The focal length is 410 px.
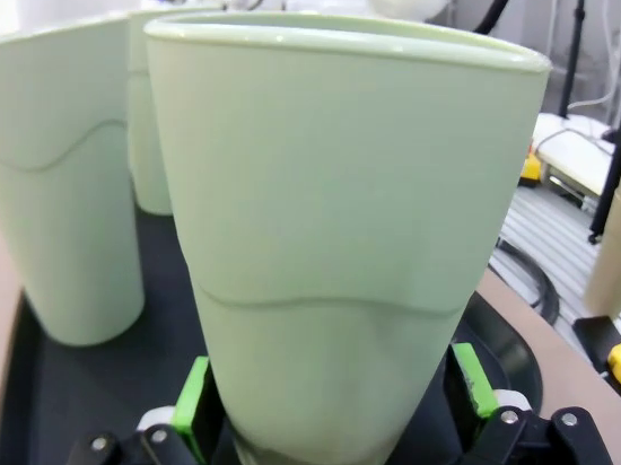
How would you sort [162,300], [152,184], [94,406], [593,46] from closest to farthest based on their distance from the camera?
[94,406]
[162,300]
[152,184]
[593,46]

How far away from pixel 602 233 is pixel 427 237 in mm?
526

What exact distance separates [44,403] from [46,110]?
5.41 inches

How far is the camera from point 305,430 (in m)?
0.101

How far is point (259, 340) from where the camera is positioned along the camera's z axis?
0.083 metres

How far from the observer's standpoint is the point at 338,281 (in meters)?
0.071

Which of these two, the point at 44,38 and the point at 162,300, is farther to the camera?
the point at 162,300

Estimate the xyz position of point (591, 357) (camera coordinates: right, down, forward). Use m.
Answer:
(0.318, 0.142, 0.378)

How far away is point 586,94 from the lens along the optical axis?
7.342ft

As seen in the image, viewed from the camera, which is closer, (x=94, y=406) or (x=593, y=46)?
(x=94, y=406)

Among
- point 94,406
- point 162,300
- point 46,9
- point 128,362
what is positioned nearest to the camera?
point 94,406

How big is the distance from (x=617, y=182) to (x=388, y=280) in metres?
0.510

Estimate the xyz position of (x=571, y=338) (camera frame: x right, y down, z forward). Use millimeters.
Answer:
(308, 125, 409)

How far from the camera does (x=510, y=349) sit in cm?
20.1

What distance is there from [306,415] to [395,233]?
0.057m

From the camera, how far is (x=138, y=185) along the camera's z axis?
30.8cm

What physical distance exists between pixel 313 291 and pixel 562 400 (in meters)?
0.190

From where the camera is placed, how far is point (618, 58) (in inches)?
73.78

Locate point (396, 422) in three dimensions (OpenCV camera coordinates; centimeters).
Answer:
(2.5, 5.5, 11.0)

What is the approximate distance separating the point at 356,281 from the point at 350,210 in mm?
15

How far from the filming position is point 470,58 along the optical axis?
4.8 cm

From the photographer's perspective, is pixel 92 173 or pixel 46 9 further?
pixel 46 9

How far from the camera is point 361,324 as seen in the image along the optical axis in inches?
3.05
